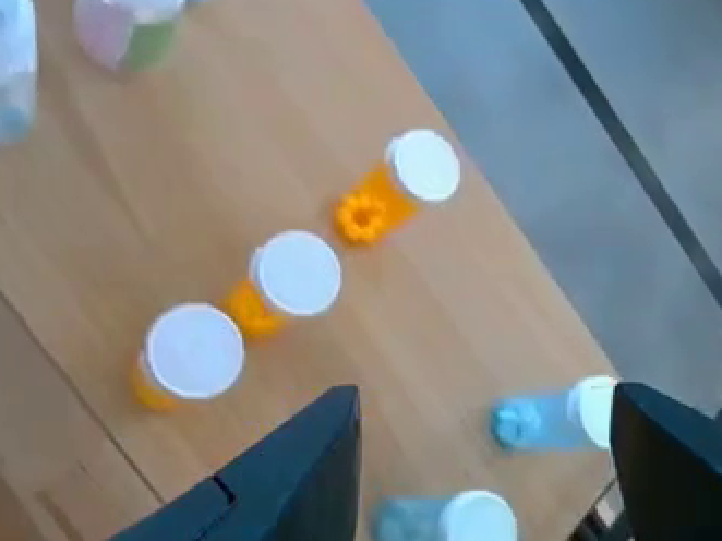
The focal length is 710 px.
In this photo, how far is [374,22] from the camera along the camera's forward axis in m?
0.333

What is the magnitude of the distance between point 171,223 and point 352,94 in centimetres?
10.3

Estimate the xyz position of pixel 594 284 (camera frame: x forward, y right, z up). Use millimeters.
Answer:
(1666, 567, -34)

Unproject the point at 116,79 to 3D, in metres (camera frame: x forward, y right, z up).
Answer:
(0.275, -0.090, 0.071)

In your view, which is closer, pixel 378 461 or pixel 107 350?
pixel 107 350

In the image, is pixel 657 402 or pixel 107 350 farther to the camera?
pixel 107 350

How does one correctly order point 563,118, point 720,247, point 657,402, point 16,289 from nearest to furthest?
point 657,402 < point 16,289 < point 563,118 < point 720,247

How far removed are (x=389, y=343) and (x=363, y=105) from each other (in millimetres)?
107

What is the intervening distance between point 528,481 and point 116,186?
20.6cm

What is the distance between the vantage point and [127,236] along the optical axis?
26.1cm

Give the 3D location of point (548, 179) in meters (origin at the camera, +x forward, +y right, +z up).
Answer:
(1.687, 0.458, 0.220)

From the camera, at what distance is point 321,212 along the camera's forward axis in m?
0.296

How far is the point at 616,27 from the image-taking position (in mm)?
1945

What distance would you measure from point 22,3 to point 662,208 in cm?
188.1

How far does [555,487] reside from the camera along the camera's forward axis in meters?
0.307

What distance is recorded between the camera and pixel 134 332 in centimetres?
25.3

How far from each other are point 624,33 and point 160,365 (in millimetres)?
2055

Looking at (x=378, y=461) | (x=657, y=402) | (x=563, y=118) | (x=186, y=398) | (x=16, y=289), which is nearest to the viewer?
(x=657, y=402)

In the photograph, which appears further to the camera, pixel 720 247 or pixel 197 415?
pixel 720 247

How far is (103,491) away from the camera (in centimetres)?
37.0

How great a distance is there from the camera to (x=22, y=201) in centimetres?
24.9

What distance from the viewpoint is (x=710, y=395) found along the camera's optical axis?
174.1cm

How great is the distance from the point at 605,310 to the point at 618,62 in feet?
2.393
